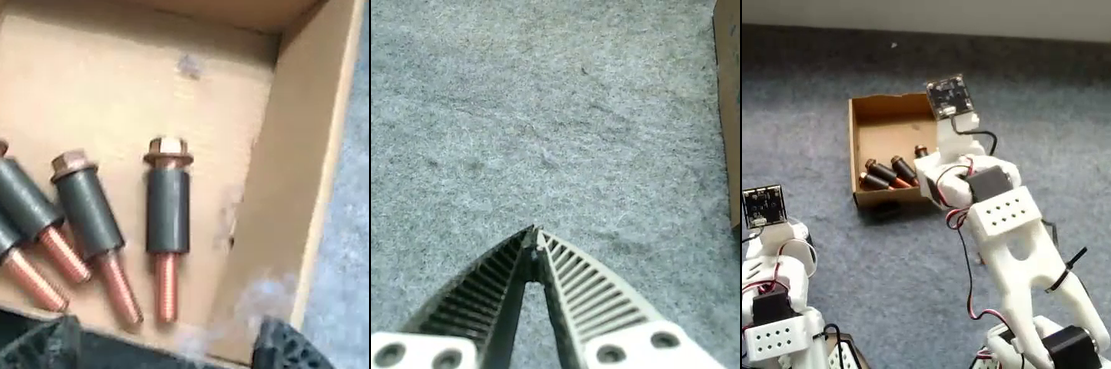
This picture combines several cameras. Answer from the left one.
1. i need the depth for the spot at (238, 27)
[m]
0.260 metres
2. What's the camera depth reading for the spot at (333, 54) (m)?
0.210 metres
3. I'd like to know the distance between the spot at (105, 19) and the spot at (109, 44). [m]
0.012 metres
